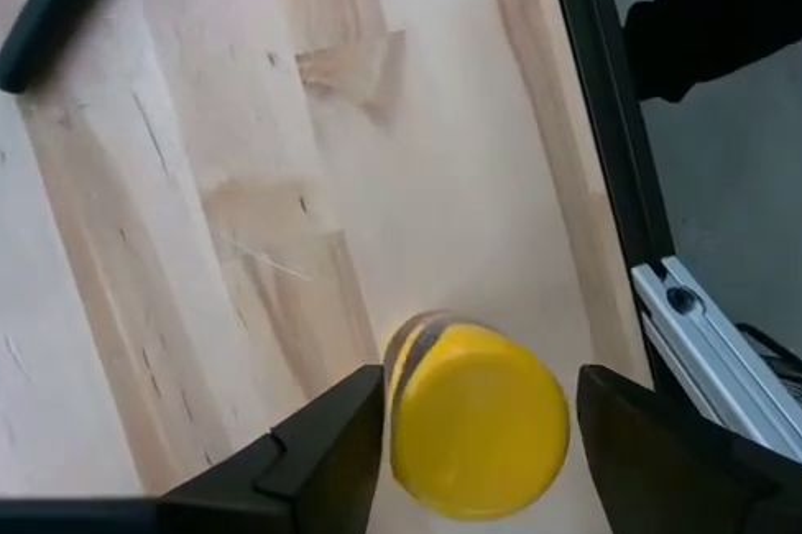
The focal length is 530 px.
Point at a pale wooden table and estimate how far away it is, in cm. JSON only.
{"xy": [202, 239], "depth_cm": 18.0}
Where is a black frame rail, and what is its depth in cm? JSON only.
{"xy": [605, 140], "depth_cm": 19.7}
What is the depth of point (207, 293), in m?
0.181
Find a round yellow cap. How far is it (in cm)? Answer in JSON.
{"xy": [479, 421], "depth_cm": 9.2}
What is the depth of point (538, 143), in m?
0.194
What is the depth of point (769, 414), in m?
0.163
